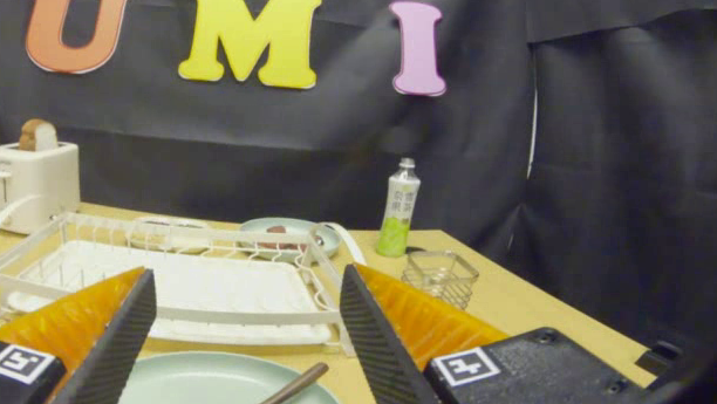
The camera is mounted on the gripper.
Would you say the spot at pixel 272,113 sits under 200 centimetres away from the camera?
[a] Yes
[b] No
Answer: a
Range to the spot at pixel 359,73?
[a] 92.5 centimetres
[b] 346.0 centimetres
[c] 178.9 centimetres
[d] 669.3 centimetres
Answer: a
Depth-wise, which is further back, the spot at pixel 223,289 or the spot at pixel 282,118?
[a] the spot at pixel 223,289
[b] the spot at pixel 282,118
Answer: b
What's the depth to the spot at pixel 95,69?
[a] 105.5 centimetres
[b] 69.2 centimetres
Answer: b
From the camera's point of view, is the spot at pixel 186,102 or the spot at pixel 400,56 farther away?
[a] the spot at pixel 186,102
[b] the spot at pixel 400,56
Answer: b
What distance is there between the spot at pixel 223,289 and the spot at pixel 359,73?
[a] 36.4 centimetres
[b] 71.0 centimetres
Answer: b
